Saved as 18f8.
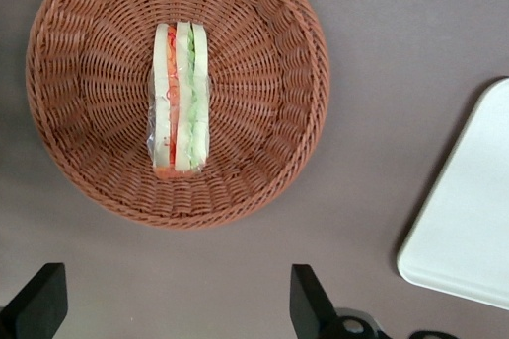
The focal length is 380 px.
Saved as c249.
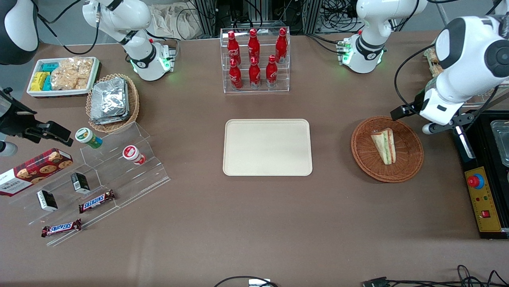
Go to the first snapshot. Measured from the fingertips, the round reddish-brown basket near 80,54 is 0.31m away.
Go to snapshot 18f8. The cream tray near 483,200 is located 0.43m from the end effector's fingertips.
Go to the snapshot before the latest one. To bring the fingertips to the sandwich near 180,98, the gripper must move 0.01m left, 0.07m up and 0.18m forward.
